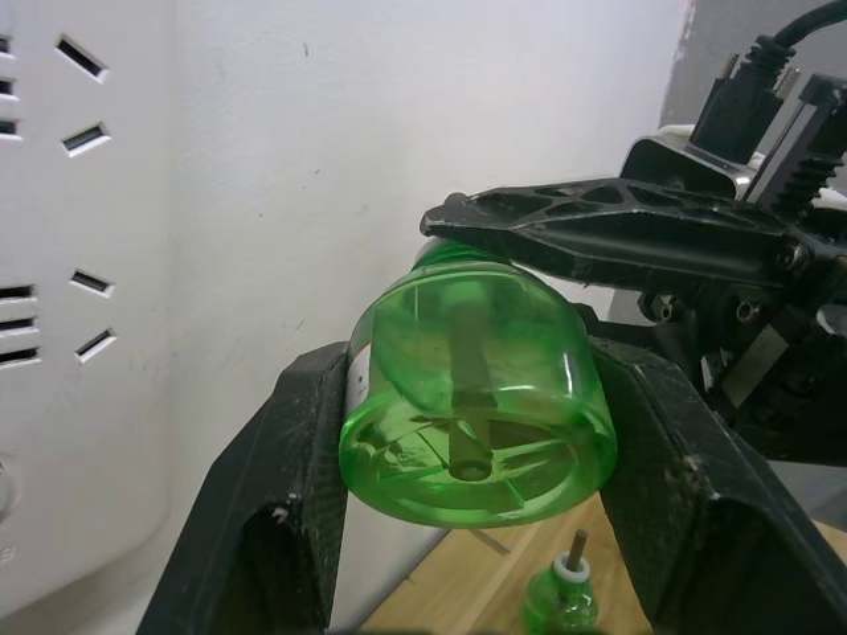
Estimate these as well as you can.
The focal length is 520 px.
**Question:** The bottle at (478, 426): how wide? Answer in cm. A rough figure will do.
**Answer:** 4

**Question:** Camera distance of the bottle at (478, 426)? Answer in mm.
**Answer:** 70

